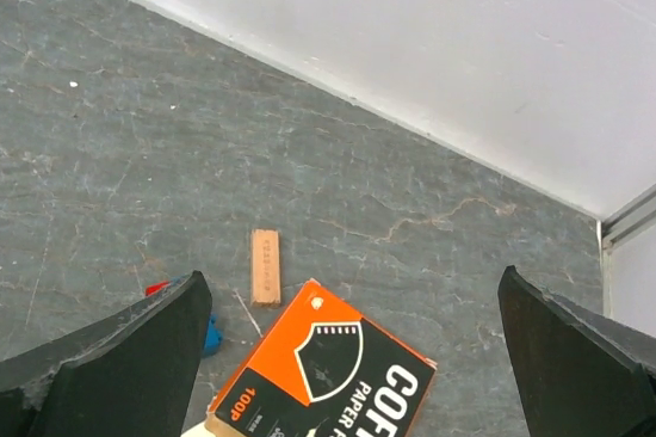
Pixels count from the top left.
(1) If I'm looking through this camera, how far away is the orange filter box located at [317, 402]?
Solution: 38.6cm
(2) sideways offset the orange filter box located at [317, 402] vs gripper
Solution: Left by 2.9cm
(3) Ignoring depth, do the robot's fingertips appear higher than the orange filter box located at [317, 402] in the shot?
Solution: Yes
